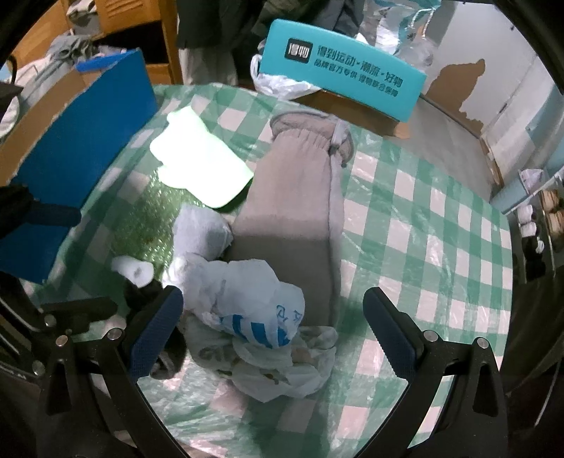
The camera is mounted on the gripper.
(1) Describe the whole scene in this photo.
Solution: A table with a checked covering holds a pile of crumpled fabric and plastic-looking items, with a white sheet beside them. Boxes sit around the far and left edges, and dark gripper parts reach in from the near side. Behind the table, there is a bare floor and a wall with a patchy surface.
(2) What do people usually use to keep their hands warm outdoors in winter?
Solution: Gloves or mittens
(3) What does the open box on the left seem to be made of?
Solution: It seems to be made of cardboard.
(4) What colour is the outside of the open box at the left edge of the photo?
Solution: Blue
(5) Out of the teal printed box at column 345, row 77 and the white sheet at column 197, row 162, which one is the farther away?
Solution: The teal printed box
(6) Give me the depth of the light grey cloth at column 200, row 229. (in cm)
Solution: 15.5 cm
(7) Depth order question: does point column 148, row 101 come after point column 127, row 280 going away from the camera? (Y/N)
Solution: Y
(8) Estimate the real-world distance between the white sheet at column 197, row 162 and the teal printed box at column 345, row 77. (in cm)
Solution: 35.7 cm
